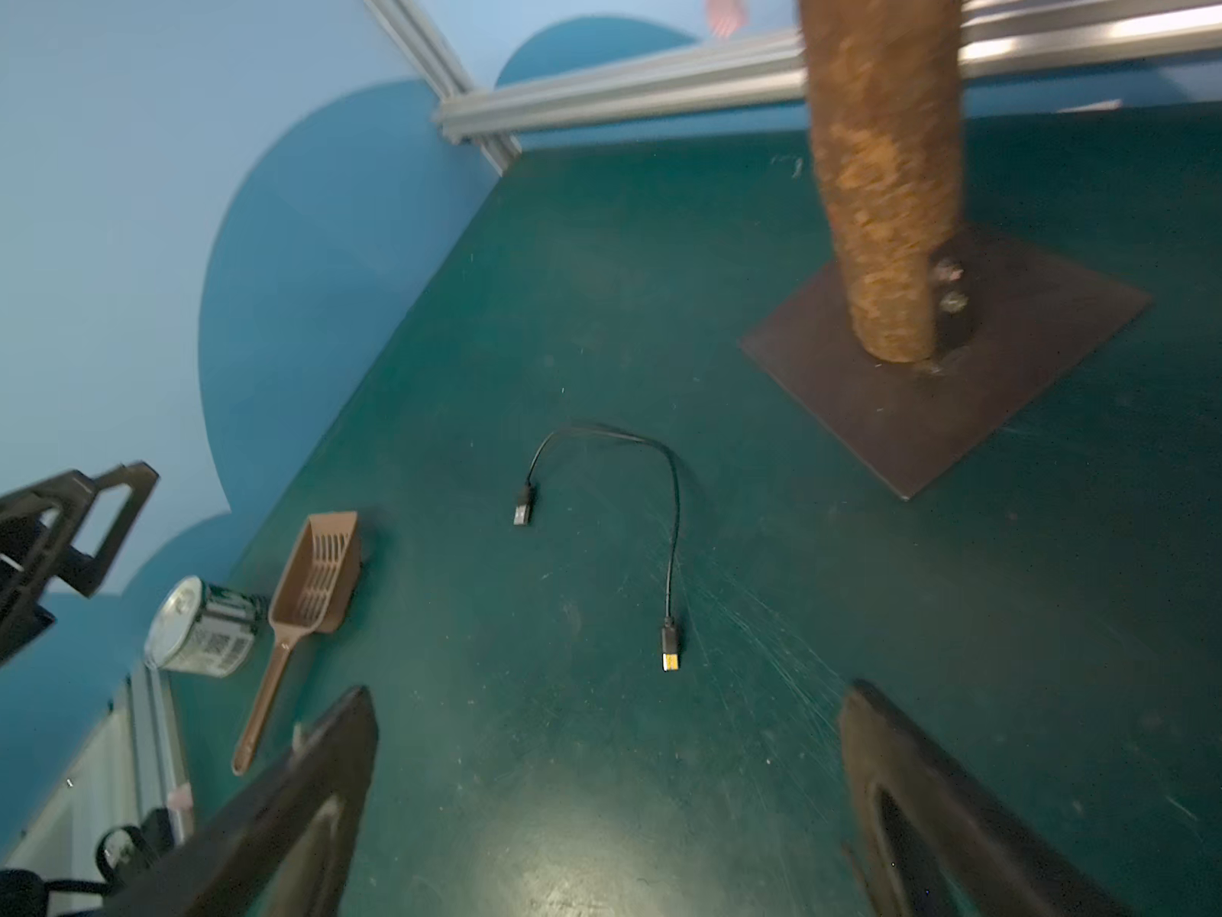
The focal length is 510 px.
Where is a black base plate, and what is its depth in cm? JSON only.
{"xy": [909, 415], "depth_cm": 27.5}
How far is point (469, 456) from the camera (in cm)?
45.9
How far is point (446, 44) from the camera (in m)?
0.613
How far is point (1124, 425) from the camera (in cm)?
22.7
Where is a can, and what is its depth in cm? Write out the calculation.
Position in the image: (206, 625)
Edge pixels: (156, 616), (250, 646)
Size in pixels = sqrt((250 - 156)^2 + (646 - 616)^2) = 99 px
True size: about 9.3 cm
Depth = focal length * true size / size in pixels = 510 * 9.3 / 99 = 47.9 cm
